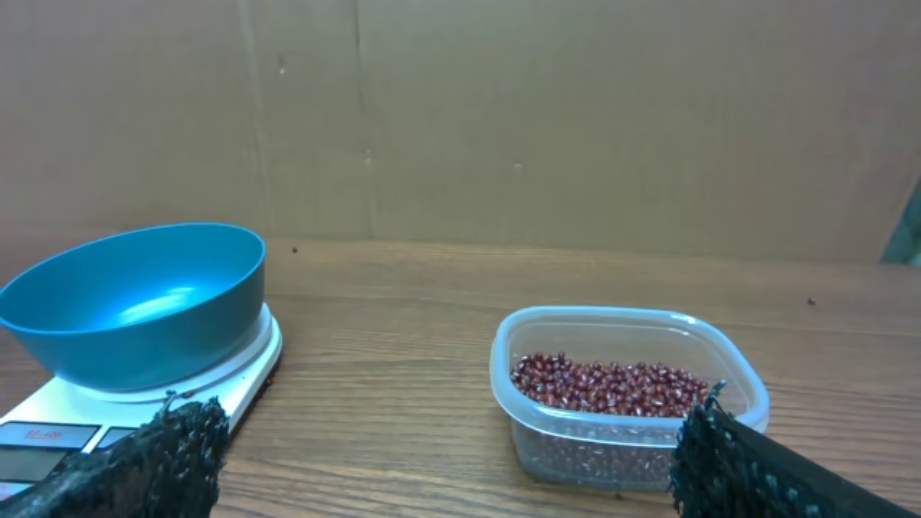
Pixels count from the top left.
Question: Using clock directions with 12 straight ahead, is the white scale at <72, 419> nearer 3 o'clock or 9 o'clock for someone behind the camera facing the same way?
Answer: 9 o'clock

Question: Which side edge of the frame is the blue bowl at <177, 268> closest to: right or left?
Answer: left

